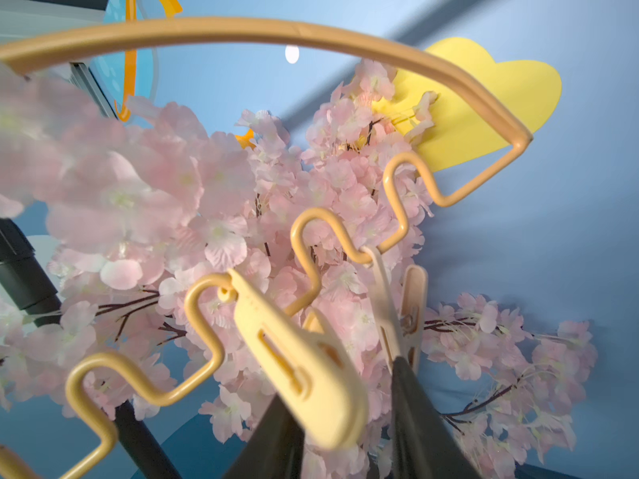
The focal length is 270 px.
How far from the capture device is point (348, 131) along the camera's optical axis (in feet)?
0.865

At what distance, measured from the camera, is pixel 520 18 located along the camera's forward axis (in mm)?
193

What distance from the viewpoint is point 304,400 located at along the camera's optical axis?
71mm

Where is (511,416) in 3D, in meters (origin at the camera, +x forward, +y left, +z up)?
(0.266, -0.198, -0.168)

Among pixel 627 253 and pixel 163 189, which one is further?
pixel 627 253

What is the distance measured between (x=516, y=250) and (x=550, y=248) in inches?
1.11

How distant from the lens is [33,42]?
80 millimetres

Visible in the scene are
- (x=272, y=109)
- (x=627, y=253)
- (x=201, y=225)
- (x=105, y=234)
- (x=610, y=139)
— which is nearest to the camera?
(x=105, y=234)

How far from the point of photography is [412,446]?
7.1cm

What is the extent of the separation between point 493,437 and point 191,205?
379 millimetres

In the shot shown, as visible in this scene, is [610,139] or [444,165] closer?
[610,139]

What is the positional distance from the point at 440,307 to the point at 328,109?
0.870ft

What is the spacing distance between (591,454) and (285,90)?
1.884 feet

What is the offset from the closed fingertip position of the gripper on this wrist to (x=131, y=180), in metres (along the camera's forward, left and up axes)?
(0.021, 0.087, 0.069)

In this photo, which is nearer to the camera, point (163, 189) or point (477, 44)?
point (163, 189)

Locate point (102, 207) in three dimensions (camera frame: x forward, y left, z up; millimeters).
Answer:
(115, 86, 12)

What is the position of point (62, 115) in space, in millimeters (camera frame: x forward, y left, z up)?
(100, 90, 41)

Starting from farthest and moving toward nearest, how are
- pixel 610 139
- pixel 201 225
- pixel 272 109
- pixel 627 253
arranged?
1. pixel 272 109
2. pixel 627 253
3. pixel 610 139
4. pixel 201 225

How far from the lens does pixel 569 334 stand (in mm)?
259

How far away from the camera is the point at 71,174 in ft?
0.348

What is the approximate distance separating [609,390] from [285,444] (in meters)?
0.389

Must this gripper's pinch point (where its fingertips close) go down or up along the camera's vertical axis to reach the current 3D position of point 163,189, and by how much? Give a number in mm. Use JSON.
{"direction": "up", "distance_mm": 67}

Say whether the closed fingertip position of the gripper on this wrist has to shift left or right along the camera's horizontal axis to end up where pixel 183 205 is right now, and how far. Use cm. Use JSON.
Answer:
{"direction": "left", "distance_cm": 7.3}

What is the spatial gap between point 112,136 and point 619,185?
34.2cm

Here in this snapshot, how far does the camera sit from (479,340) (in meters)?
0.262

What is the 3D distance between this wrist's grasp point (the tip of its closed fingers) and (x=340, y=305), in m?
0.130

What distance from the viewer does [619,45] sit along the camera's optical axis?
168 mm
